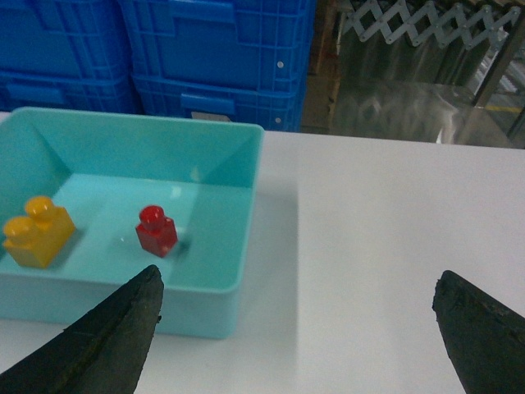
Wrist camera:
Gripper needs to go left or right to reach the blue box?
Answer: Left
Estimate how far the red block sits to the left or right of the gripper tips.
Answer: Left by 5.1 inches
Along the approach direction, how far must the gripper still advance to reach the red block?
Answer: 8.5 inches
